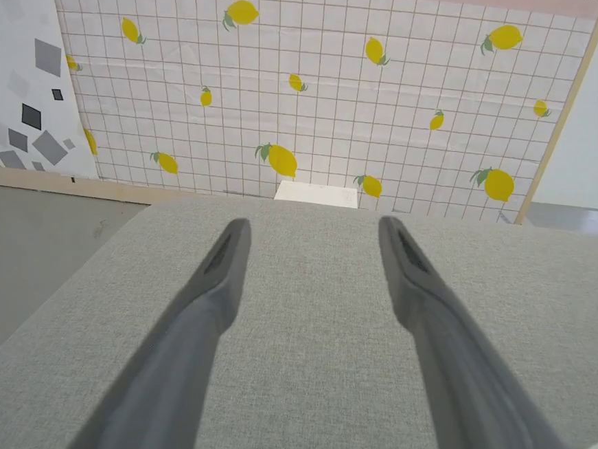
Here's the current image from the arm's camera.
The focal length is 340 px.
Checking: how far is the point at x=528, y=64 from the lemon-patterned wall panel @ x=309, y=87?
50 centimetres
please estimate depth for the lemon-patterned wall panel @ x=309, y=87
79 centimetres
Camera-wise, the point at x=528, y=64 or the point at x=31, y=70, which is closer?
the point at x=528, y=64
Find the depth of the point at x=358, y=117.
82 centimetres
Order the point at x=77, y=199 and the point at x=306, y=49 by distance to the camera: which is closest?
the point at x=306, y=49
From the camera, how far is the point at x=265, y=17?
72 centimetres
